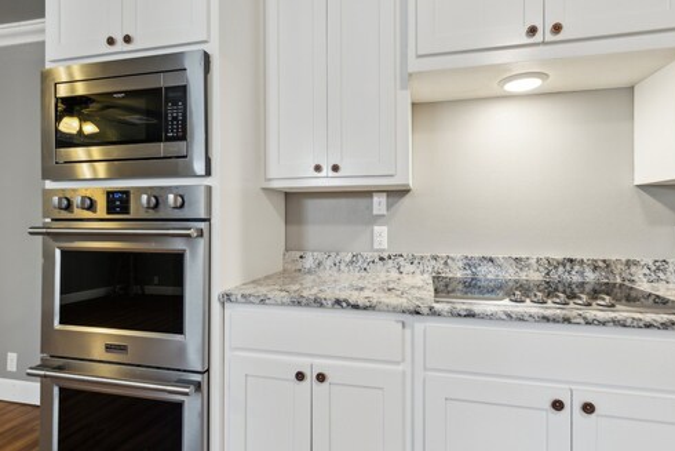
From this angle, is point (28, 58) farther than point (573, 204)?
Yes

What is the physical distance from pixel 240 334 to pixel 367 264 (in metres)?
0.76

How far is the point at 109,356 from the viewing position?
165 cm

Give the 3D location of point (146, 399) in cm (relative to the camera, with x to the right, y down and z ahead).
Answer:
(-71, 65, 160)

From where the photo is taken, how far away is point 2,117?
2.71 metres

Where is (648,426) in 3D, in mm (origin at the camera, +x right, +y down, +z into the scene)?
(918, 593, 1248)

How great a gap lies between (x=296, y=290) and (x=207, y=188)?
504mm

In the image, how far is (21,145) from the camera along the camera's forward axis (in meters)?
2.68

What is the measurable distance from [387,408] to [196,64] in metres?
1.40

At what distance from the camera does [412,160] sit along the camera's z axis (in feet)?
6.79

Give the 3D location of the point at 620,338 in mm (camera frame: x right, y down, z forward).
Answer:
(848, 337, 1259)

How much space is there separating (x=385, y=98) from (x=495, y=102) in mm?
577

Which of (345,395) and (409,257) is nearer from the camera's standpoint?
(345,395)

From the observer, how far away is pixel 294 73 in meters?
1.85

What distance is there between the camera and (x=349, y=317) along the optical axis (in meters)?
1.49

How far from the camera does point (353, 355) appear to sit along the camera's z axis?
1.48 metres

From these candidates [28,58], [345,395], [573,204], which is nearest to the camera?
[345,395]

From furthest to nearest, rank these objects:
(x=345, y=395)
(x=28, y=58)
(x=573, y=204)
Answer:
1. (x=28, y=58)
2. (x=573, y=204)
3. (x=345, y=395)

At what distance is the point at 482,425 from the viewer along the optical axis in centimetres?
138

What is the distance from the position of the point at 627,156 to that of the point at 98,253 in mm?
2250

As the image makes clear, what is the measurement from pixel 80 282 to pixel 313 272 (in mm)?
1002

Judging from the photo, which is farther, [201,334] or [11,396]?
[11,396]

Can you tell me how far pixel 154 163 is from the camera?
1.59 meters
